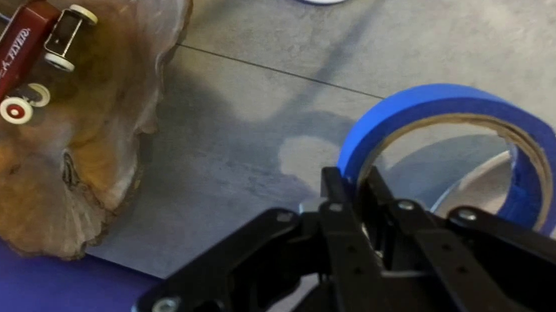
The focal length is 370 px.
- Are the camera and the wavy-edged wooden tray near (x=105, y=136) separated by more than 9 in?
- yep
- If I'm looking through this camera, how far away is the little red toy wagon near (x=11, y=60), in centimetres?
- Close to 27.0 cm.
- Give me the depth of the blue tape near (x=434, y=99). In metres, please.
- Somewhere near 0.140 m.
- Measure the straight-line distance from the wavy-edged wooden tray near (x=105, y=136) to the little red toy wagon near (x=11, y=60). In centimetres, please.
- Straight line: 8.3 cm.
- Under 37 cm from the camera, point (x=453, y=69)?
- yep
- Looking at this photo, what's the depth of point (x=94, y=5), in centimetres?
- Approximately 30.1 cm.
